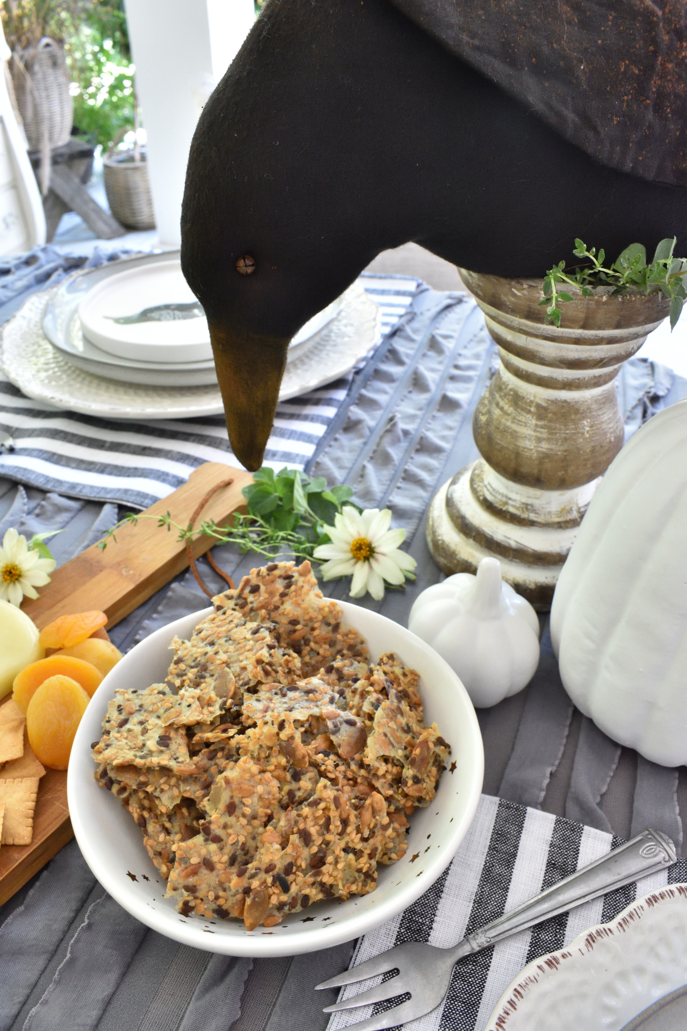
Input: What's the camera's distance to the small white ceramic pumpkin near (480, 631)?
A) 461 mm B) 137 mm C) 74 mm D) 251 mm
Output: A
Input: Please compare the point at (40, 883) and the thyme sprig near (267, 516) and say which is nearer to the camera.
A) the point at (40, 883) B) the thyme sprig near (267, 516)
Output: A
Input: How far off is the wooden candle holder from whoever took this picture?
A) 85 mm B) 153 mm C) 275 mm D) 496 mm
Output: D
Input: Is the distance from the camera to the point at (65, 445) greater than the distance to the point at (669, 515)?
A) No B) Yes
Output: B
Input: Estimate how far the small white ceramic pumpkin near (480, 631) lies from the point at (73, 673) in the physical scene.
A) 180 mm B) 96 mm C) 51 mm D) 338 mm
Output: A
